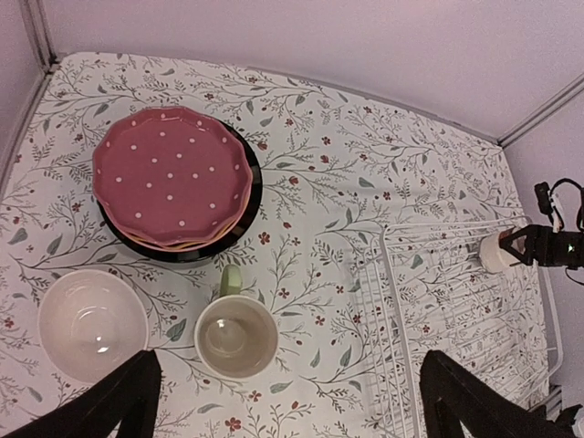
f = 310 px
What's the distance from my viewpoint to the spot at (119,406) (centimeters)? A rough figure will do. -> 7 centimeters
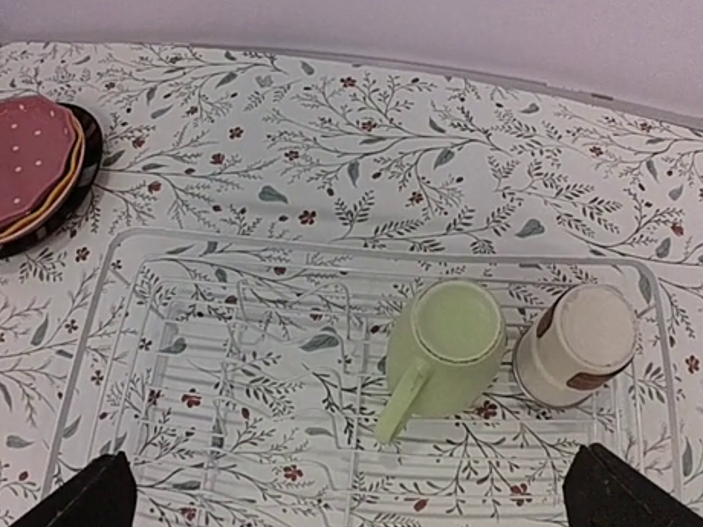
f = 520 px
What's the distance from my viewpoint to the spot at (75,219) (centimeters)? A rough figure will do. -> 50 centimeters
